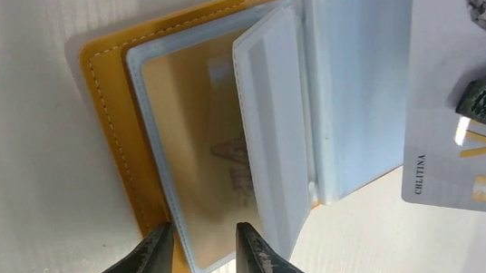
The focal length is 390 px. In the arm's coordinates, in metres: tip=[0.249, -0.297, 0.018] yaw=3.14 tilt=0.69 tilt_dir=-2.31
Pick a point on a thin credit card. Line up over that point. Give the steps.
Thin credit card: at (472, 169)
Going straight down, the gripper lands at: (198, 226)
Offset right in the picture ≈ 0.077 m
Offset up in the picture ≈ 0.027 m
Picture right, in the arm's axes = (cos(yaw), sin(yaw)) = (cos(3.14), sin(3.14)) = (-1.000, 0.002)
Picture up, in the arm's axes = (-sin(yaw), cos(yaw)) = (-0.002, -1.000)
Move = offset right * picture right + offset up * picture up = 0.077 * (-1.000, 0.002) + 0.027 * (-0.002, -1.000) = (-0.077, -0.027) m
Target = tip + move = (0.249, -0.297) + (-0.077, -0.027) = (0.172, -0.324) m
Distance to move = sqrt((-0.077)^2 + (-0.027)^2) = 0.082 m
Already lined up (within 0.02 m)? 0.082 >= 0.02, so no
